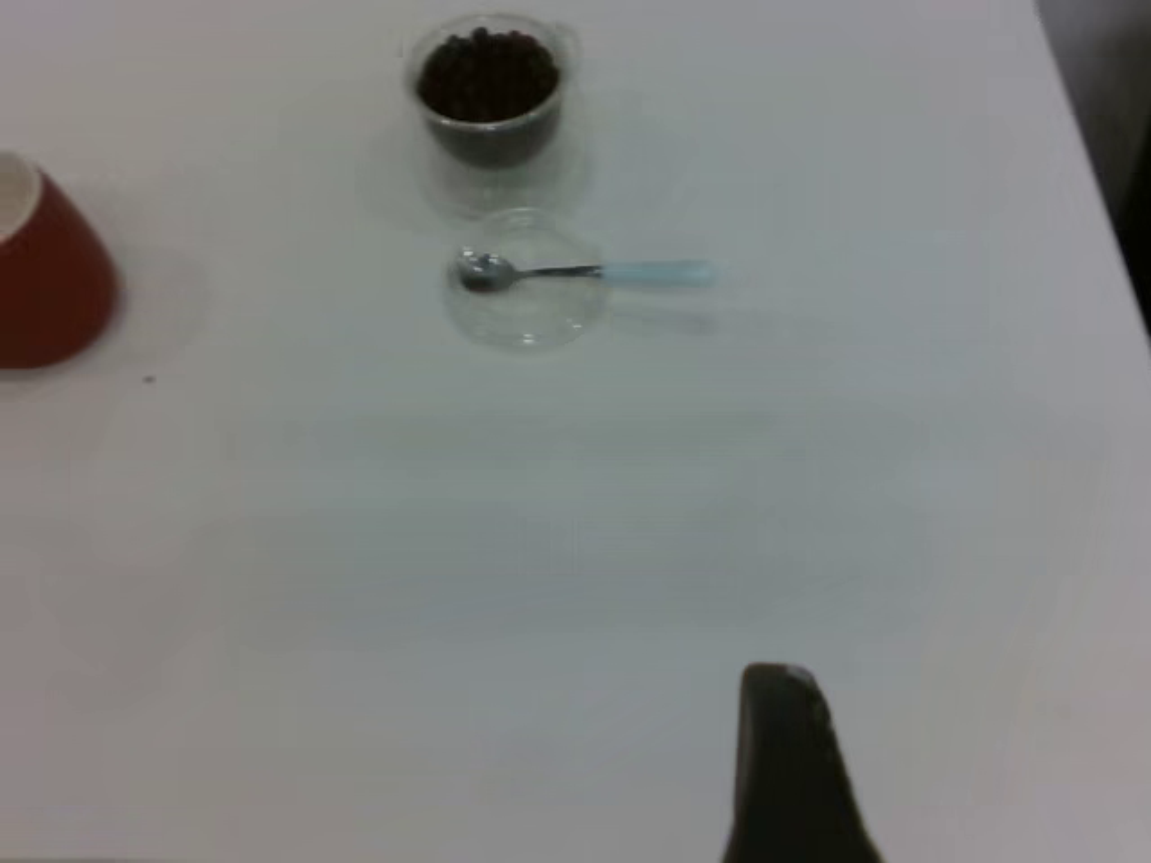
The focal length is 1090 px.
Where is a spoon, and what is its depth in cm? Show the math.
Location: (486, 274)
Opposite edges: (455, 269), (708, 283)
Size in the image = √((708 - 455)² + (283 - 269)²) = 253 px
Physical size ≈ 13.7 cm
Depth = focal length · physical size / size in the image = 1090 · 13.7 / 253 = 59.0 cm
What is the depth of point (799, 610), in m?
0.489
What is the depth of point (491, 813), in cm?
45.4
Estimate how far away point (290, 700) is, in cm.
48.3
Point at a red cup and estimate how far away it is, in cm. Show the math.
Location: (58, 274)
Opposite edges: (58, 187), (58, 362)
Size in the image = 362 - 187 = 175 px
Physical size ≈ 9.0 cm
Depth = focal length · physical size / size in the image = 1090 · 9.0 / 175 = 56.1 cm
